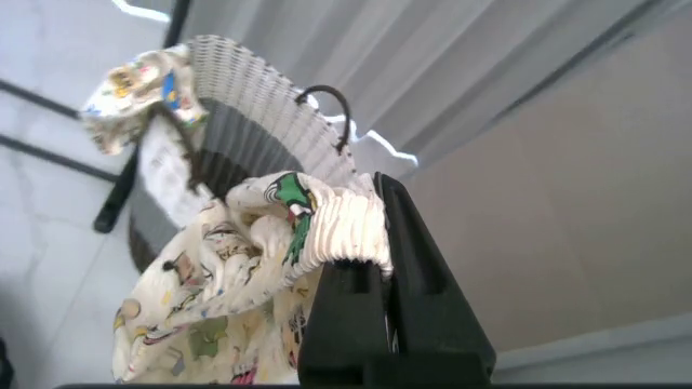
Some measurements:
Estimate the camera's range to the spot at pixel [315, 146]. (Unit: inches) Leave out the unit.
29.7

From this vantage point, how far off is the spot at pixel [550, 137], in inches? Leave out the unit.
42.4

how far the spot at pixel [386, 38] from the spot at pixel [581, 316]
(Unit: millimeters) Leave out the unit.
1013

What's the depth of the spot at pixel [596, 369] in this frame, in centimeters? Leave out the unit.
78.7

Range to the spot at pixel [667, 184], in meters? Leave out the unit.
0.809

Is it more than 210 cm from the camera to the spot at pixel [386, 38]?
no

